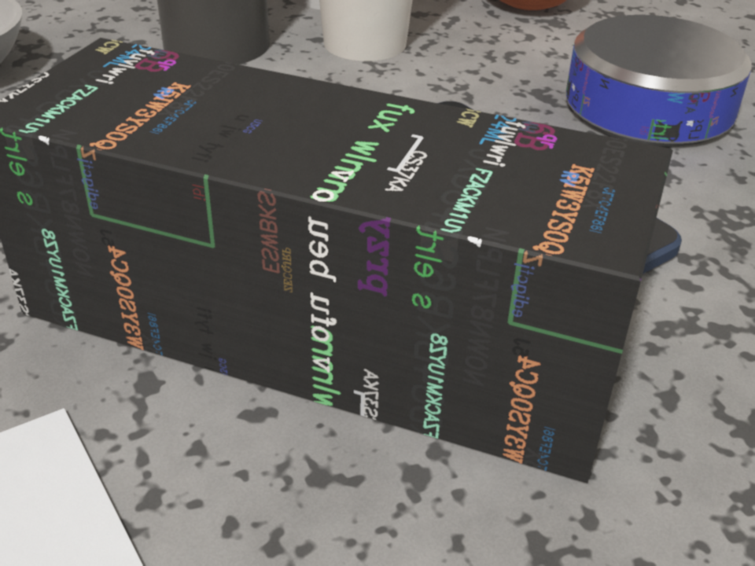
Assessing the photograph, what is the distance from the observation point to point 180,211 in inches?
10.31

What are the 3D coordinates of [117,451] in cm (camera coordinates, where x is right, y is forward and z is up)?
(-7.9, 27.2, -5.1)

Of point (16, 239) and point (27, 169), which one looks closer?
point (27, 169)

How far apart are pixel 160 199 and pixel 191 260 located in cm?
2.2

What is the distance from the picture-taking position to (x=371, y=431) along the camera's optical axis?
0.281 meters

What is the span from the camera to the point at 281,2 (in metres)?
0.562

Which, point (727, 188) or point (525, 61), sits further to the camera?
point (525, 61)

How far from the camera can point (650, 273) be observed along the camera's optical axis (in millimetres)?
350

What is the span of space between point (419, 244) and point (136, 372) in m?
0.118

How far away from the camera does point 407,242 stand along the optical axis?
9.36 inches

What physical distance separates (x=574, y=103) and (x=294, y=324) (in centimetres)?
23.6

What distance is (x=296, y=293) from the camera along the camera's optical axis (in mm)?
264

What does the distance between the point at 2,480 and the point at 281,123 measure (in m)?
0.134

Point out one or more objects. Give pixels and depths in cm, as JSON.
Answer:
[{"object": "box", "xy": [333, 242], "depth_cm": 24.7}]

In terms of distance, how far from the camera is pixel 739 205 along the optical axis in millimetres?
389

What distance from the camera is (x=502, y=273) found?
0.762 ft

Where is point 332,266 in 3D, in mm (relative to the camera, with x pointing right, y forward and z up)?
(-13, 253, 5)

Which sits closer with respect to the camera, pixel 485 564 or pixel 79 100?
pixel 485 564
